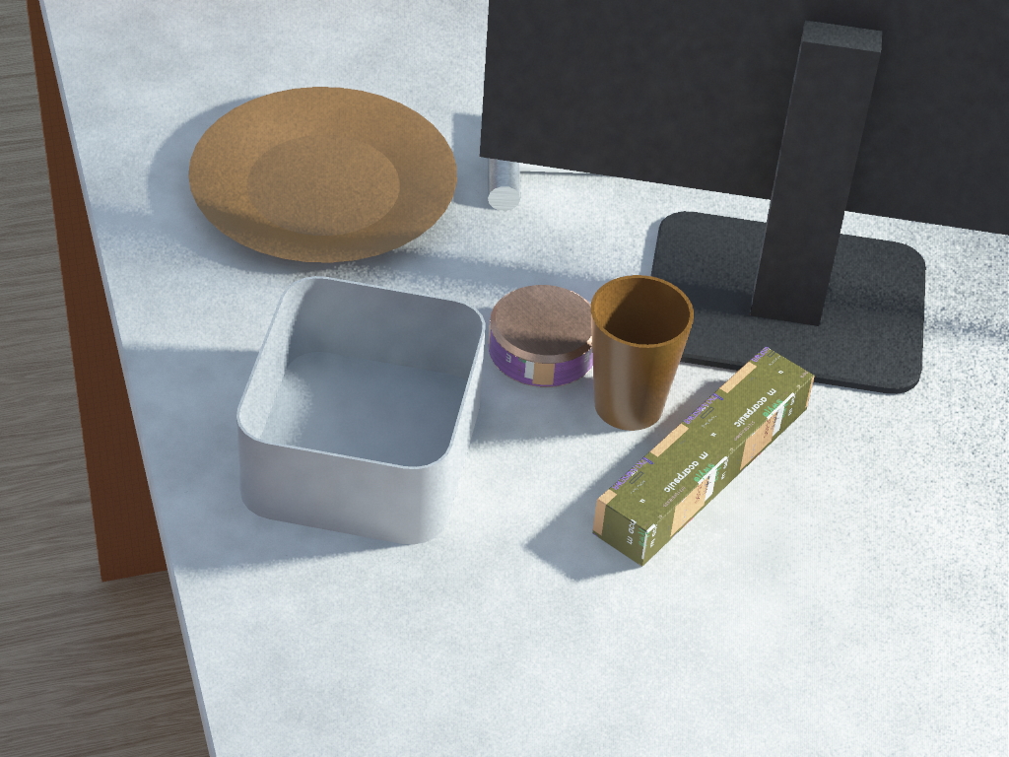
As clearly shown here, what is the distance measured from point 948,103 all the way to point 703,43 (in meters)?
0.183

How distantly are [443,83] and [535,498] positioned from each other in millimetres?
484

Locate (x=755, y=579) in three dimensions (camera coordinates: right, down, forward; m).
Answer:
(0.178, 0.143, 1.529)

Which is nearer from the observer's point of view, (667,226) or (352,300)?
(352,300)

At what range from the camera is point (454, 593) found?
4.939 ft

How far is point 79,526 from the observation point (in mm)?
2701

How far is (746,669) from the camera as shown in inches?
58.03

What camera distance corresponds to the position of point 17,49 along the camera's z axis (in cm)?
335.4

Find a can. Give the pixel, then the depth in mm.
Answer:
[542, 336], 1637 mm

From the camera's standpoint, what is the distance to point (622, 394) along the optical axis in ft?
5.214

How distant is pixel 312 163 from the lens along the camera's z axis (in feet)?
5.933

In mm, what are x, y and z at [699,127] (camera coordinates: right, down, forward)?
(146, -188, 1609)

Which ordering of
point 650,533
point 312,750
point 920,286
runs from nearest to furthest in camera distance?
point 312,750 < point 650,533 < point 920,286

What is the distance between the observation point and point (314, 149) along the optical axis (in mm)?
1821

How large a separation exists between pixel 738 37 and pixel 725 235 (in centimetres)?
25.4

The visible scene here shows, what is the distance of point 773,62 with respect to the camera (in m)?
1.556

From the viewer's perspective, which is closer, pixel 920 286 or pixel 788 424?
pixel 788 424

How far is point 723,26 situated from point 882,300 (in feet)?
0.985

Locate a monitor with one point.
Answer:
(780, 137)
